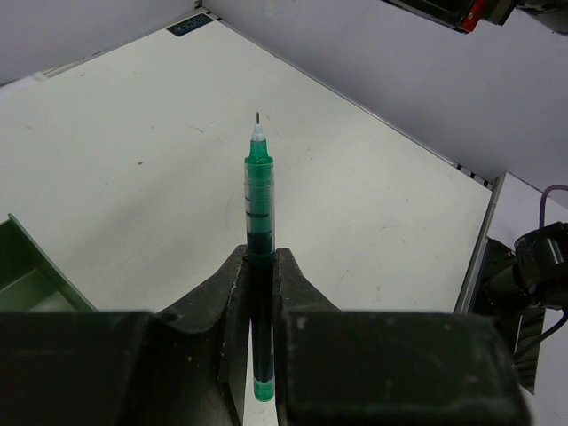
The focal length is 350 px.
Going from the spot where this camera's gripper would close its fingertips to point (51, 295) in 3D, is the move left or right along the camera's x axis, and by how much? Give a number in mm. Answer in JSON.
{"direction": "left", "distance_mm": 155}

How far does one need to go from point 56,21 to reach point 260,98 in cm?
34.2

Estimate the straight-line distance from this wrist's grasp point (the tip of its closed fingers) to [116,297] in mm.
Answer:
308

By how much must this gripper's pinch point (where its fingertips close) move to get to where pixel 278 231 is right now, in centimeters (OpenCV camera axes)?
(0.7, 0.4, 34.1)

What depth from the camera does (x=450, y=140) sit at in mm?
692

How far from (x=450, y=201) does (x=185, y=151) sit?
0.456m

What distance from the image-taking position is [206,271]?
434mm

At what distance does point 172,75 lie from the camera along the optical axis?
61.0cm

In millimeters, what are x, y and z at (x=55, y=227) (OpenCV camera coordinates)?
(-268, 14, 417)

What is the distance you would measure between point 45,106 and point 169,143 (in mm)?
188

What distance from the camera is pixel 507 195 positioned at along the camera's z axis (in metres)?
0.643

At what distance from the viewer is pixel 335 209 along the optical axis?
0.536m

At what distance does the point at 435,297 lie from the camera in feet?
1.616

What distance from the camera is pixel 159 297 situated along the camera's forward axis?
15.88 inches

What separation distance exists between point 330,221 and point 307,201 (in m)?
0.046

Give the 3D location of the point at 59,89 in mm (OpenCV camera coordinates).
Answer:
(-337, -197, 534)

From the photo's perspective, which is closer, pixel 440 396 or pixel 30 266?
pixel 440 396

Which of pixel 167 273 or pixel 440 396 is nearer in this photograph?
pixel 440 396

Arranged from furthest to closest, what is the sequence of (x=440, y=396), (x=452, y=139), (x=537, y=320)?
1. (x=452, y=139)
2. (x=537, y=320)
3. (x=440, y=396)

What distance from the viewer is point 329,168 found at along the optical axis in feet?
1.903

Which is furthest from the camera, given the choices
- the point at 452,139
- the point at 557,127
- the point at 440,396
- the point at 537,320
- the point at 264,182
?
the point at 452,139

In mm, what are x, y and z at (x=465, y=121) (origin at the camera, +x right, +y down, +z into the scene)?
(357, -180, 655)

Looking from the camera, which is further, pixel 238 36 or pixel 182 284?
pixel 238 36

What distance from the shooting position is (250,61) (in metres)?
0.686

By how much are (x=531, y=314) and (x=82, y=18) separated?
0.854 metres

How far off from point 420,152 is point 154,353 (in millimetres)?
697

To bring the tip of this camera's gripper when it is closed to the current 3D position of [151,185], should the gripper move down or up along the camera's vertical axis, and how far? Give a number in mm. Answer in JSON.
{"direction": "up", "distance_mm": 60}
